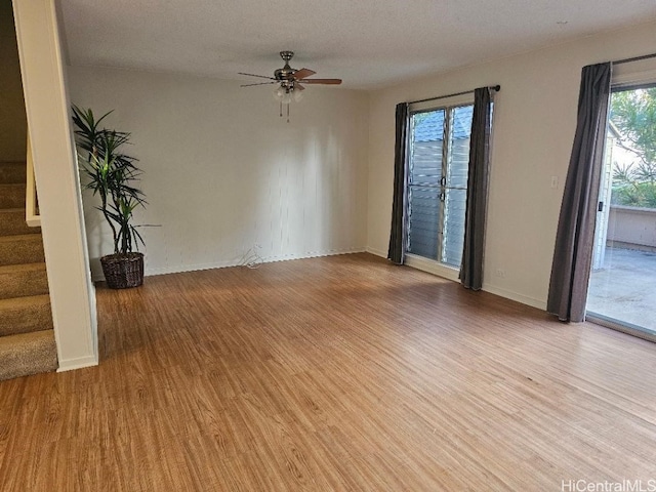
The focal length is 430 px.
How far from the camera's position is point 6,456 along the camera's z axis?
214 centimetres

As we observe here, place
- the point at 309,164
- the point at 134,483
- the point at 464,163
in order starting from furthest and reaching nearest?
the point at 309,164
the point at 464,163
the point at 134,483

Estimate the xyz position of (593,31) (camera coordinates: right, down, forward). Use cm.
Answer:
(220, -178, 357)

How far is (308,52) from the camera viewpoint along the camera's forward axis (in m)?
4.33

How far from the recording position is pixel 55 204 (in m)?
2.85

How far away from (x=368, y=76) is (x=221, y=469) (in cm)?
480

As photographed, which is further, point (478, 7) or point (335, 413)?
point (478, 7)

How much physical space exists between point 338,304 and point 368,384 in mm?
1668

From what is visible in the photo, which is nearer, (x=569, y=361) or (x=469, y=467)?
(x=469, y=467)

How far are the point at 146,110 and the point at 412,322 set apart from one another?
4.05m

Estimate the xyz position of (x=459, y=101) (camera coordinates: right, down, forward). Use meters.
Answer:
(1.55, -1.69, 5.09)

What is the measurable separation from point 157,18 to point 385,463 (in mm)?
3458

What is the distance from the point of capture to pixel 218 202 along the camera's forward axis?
5898mm

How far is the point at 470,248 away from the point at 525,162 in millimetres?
1100

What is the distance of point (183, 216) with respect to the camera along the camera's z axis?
18.7 feet

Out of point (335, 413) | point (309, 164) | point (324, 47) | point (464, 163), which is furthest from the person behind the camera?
point (309, 164)

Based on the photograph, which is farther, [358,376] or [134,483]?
[358,376]

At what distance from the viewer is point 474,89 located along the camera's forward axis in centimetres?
484

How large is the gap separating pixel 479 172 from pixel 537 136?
70 cm

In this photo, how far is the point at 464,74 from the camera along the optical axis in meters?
4.94

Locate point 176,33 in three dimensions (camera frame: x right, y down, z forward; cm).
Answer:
(-129, -182, 369)

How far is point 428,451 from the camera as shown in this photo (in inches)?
86.1

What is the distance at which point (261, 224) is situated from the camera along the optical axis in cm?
626
